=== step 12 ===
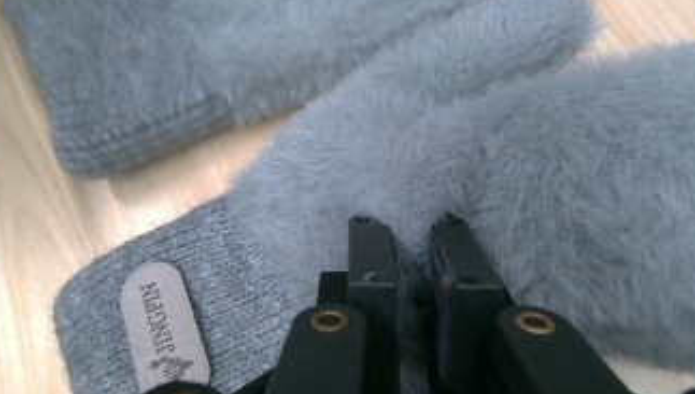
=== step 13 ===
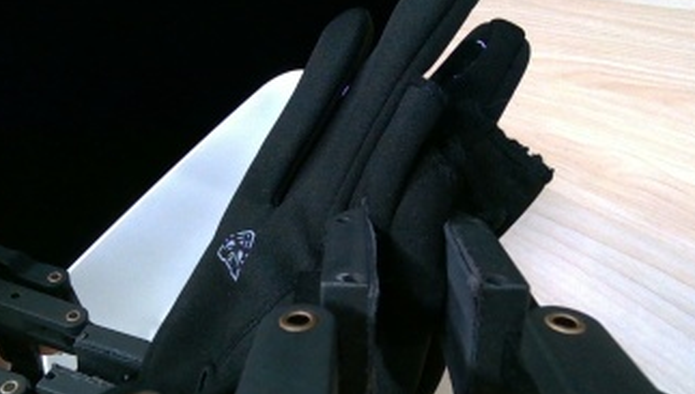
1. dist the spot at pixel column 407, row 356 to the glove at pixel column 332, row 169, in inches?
1.8 inches
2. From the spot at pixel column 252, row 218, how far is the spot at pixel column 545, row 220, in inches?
9.5 inches
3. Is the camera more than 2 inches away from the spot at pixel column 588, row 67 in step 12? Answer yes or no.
yes
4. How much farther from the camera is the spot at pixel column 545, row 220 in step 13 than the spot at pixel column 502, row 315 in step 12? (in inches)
9.6 inches
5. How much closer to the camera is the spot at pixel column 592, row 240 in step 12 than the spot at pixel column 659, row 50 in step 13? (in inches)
10.6 inches
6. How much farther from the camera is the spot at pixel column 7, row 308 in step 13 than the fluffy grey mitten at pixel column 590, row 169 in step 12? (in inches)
3.9 inches
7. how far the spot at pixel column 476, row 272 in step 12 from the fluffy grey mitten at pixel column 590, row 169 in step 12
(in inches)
1.2 inches
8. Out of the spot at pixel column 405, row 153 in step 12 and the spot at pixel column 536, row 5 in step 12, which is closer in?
the spot at pixel column 405, row 153 in step 12
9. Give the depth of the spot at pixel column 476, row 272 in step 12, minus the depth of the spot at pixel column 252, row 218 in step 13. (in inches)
-2.2 inches
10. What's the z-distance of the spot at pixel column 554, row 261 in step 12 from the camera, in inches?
3.2 inches
